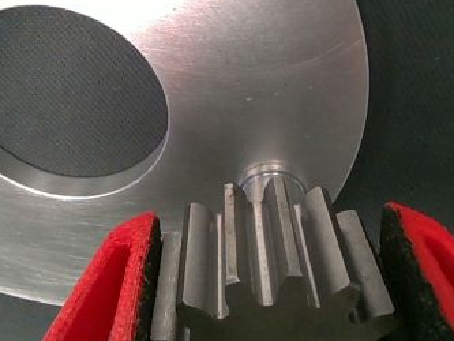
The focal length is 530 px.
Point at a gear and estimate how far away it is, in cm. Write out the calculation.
Pixel: (274, 321)
Endpoints: (156, 298), (388, 295)
Apparent size = √((388 − 156)² + (298 − 295)²) = 232 px
Physical size ≈ 3.4 cm
Distance from the camera = focal length × physical size ÷ apparent size = 530 × 3.4 ÷ 232 = 7.8 cm
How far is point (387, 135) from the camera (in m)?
0.123
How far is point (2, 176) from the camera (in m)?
0.127
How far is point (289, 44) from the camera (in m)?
0.106
